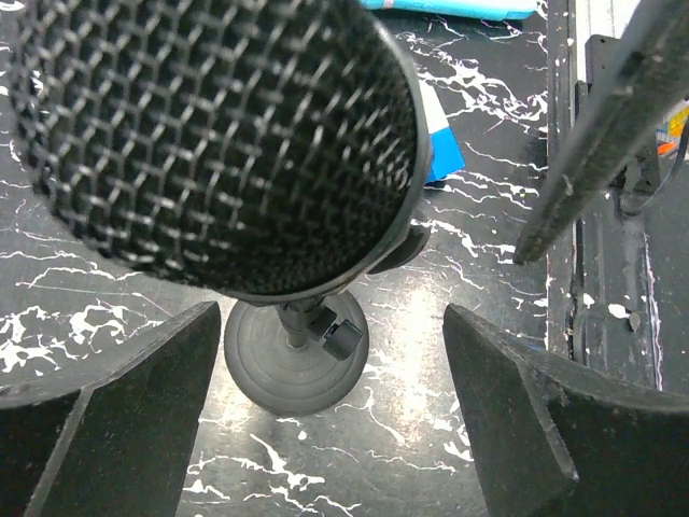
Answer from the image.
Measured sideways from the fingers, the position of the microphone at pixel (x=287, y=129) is 0.6 centimetres to the left.
